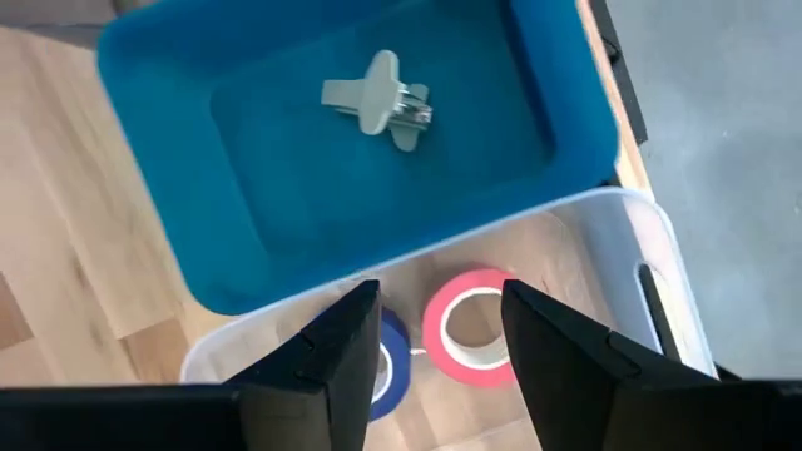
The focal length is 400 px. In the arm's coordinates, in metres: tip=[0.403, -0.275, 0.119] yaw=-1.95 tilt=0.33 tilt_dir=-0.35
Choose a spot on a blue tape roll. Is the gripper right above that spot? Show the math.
Blue tape roll: pixel (391, 387)
Going straight down, the gripper lands at: (429, 252)
Error right in the image ≈ -0.021 m
Error up in the image ≈ -0.067 m
Image right, in the arm's axes = (cos(yaw), sin(yaw)) = (cos(-1.95), sin(-1.95)) = (-0.370, -0.929)
Image up, in the arm's axes = (-sin(yaw), cos(yaw)) = (0.929, -0.370)
Move = error right * image right + error up * image up = -0.021 * (-0.370, -0.929) + (-0.067) * (0.929, -0.370) = (-0.054, 0.044) m
Goal = tip + move = (0.403, -0.275) + (-0.054, 0.044) = (0.349, -0.231) m
Distance to move = sqrt((-0.054)^2 + 0.044^2) = 0.070 m
Lined up (within 0.02 m)? 0.070 >= 0.02, so no
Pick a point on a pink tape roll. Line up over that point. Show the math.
Pink tape roll: pixel (478, 367)
Going straight down, the gripper lands at: (429, 252)
Error right in the image ≈ 0.025 m
Error up in the image ≈ -0.059 m
Image right, in the arm's axes = (cos(yaw), sin(yaw)) = (cos(-1.95), sin(-1.95)) = (-0.370, -0.929)
Image up, in the arm's axes = (-sin(yaw), cos(yaw)) = (0.929, -0.370)
Move = error right * image right + error up * image up = 0.025 * (-0.370, -0.929) + (-0.059) * (0.929, -0.370) = (-0.064, -0.001) m
Goal = tip + move = (0.403, -0.275) + (-0.064, -0.001) = (0.339, -0.276) m
Distance to move = sqrt((-0.064)^2 + (-0.001)^2) = 0.064 m
Already lined up (within 0.02 m)? 0.064 >= 0.02, so no
